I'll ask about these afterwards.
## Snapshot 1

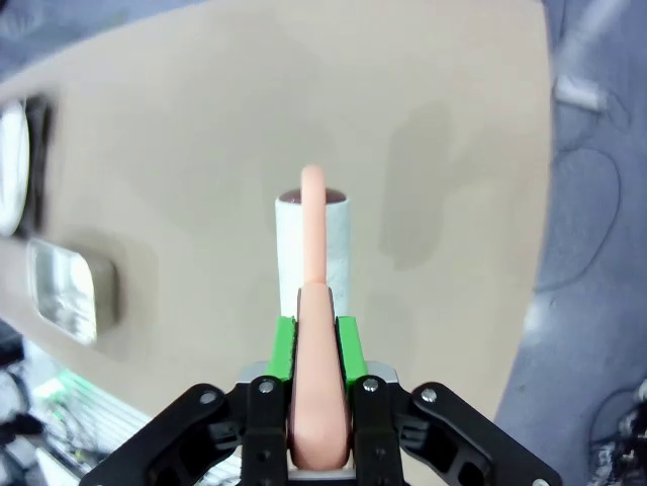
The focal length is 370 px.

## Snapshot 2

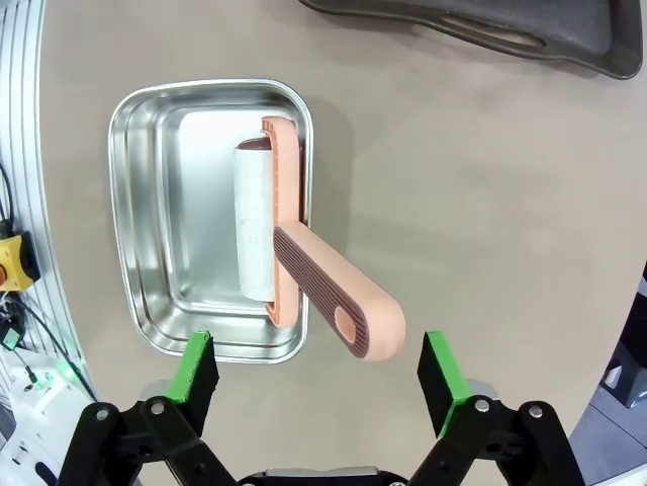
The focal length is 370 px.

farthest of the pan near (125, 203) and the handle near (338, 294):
the pan
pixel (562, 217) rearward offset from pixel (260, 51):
1.5in
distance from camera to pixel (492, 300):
11.5in
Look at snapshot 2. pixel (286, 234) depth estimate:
7.4in
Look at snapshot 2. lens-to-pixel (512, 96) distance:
9.2in
